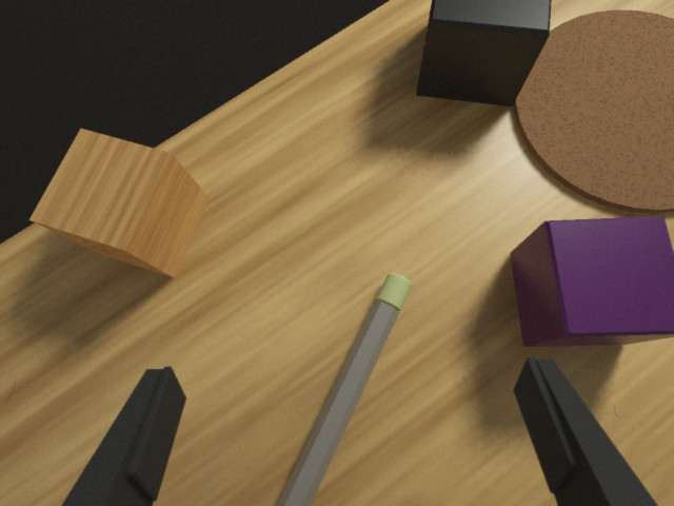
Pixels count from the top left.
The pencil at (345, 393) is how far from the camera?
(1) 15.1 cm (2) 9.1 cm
(1)
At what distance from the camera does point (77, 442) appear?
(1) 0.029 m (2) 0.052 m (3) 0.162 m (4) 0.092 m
(3)
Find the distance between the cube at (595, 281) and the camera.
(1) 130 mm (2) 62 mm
(1)
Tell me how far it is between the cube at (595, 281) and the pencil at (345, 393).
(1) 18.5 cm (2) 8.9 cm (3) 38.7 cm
(2)
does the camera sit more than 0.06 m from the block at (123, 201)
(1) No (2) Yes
(2)
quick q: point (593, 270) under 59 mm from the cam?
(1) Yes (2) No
(2)
